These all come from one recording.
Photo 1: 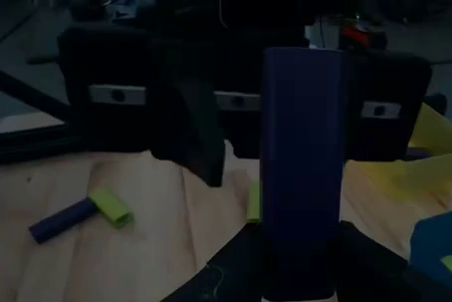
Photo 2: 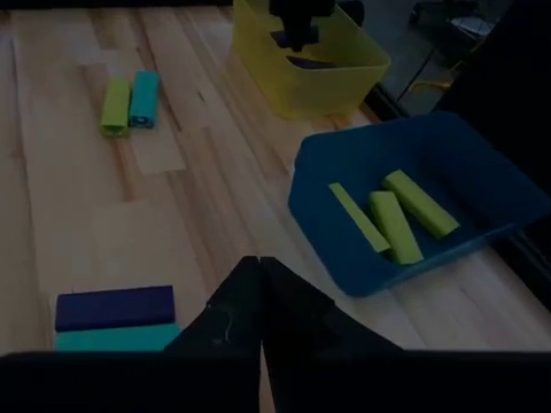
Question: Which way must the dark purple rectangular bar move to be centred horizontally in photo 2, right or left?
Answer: right

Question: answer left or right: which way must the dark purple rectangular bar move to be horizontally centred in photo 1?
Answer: left

